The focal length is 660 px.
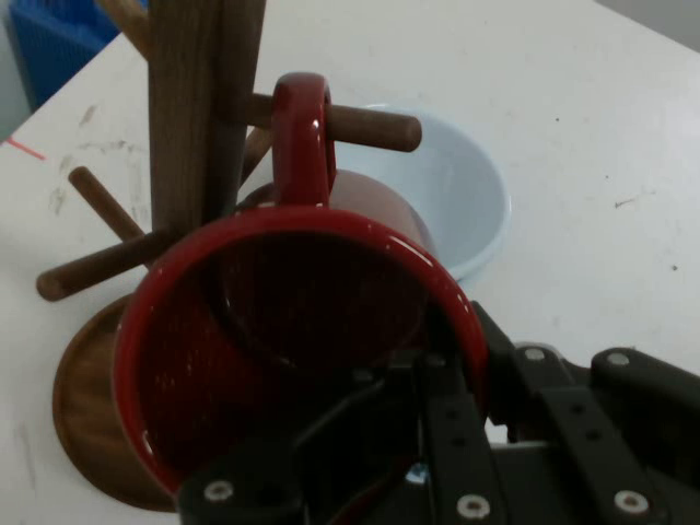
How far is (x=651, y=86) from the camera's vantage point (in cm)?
68.9

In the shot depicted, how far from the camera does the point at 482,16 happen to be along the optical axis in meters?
0.685

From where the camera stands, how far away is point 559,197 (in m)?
0.580

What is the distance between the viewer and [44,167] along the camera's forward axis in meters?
0.479

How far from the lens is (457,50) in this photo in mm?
649

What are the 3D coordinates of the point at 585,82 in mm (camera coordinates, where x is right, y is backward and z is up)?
(235, -668, 180)

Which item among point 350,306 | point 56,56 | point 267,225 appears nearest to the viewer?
point 267,225

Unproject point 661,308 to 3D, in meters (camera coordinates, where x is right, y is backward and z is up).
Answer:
(0.252, -0.542, -0.038)

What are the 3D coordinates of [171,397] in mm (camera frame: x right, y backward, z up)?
(-50, -187, -38)

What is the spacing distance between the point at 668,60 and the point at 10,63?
0.700 meters

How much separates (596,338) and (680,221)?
167 mm

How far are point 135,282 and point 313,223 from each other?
330 mm

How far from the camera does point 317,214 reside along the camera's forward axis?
0.149m

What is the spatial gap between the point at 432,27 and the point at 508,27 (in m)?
0.085

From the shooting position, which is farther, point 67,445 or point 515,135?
point 515,135

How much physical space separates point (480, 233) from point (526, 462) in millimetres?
315

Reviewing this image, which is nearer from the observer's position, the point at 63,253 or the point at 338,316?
the point at 338,316

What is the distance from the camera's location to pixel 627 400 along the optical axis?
0.144m

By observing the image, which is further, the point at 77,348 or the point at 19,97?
the point at 19,97

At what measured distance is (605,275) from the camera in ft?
1.793

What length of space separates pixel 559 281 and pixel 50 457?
382 millimetres

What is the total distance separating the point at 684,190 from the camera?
61.9cm

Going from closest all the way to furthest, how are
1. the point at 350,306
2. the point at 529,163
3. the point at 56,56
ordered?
1. the point at 350,306
2. the point at 529,163
3. the point at 56,56
